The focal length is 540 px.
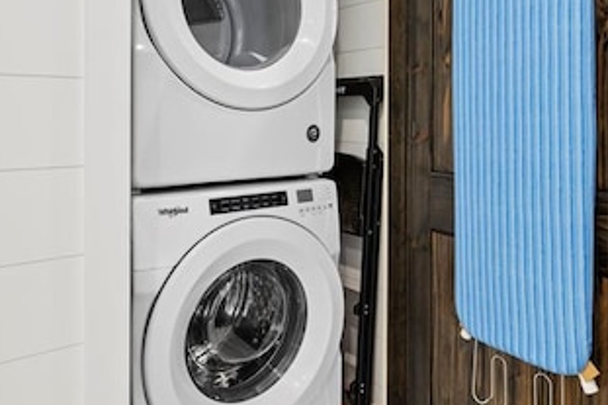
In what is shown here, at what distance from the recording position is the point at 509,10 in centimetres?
111

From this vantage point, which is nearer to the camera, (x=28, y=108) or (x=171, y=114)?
(x=28, y=108)

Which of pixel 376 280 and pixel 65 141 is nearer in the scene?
pixel 65 141

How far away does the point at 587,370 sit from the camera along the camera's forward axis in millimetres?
1100

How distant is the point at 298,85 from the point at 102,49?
0.55 metres

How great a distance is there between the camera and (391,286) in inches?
67.0

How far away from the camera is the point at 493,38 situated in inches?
45.5

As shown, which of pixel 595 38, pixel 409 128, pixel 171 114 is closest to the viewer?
pixel 595 38

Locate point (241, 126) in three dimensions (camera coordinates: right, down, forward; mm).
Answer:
(-160, -204, 1403)

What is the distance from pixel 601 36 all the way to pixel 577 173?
28 centimetres

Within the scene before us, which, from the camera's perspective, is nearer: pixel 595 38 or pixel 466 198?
pixel 595 38

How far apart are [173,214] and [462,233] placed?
27.2 inches

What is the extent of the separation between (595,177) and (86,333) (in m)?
1.06

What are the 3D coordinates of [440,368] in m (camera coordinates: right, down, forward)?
(0.38, 0.45, 1.52)

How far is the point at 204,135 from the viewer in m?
1.35

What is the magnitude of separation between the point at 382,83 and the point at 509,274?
78cm

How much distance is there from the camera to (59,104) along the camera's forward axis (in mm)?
1055

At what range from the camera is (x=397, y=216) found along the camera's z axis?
5.41 feet

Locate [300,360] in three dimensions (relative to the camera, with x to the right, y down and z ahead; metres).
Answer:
(-0.01, 0.44, 1.58)

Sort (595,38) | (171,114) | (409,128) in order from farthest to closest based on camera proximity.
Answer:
(409,128) > (171,114) > (595,38)

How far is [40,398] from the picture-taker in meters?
1.12

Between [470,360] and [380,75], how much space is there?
89 centimetres

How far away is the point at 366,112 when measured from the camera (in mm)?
1821
